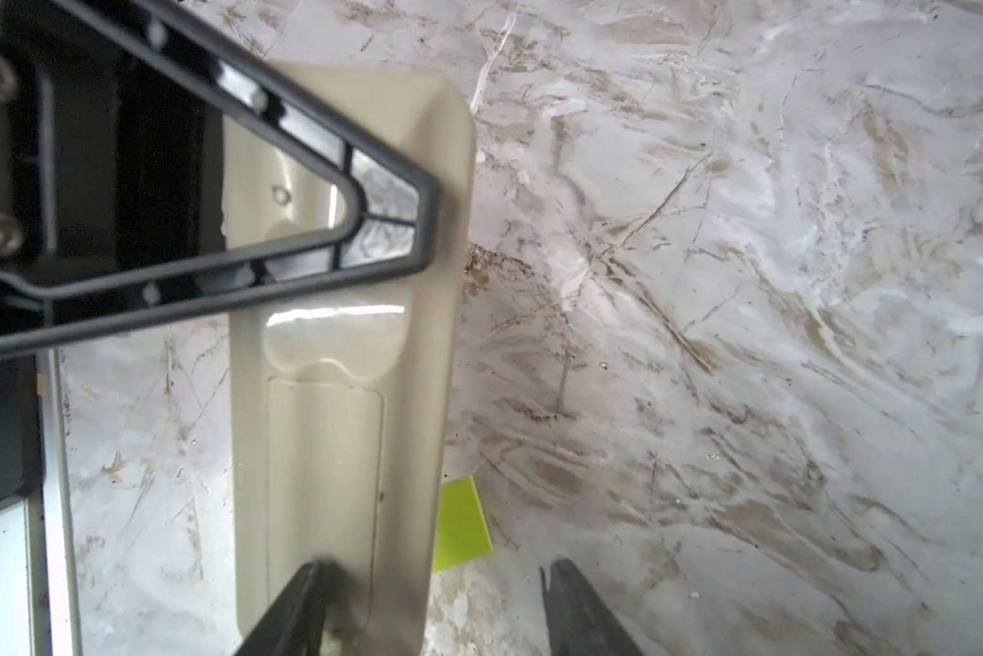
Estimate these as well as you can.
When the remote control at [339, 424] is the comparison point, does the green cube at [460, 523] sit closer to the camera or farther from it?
farther
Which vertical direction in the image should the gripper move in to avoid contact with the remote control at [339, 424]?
down
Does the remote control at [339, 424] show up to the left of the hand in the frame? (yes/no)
Yes.
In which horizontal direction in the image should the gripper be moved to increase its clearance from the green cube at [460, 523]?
left
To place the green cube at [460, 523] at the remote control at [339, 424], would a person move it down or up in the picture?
up
